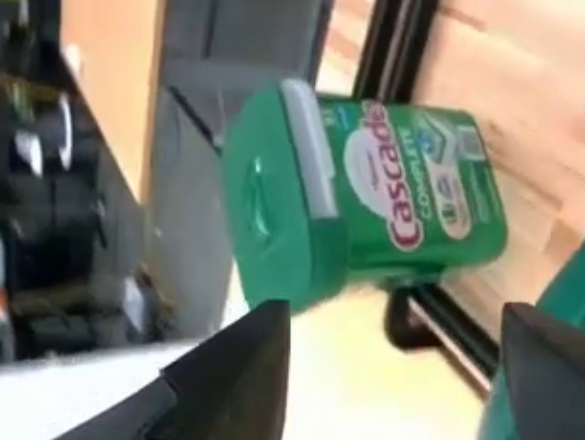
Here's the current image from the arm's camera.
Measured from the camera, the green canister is 44.1 centimeters away.
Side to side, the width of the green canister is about 13.9 centimeters.
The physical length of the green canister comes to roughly 21.9 centimeters.
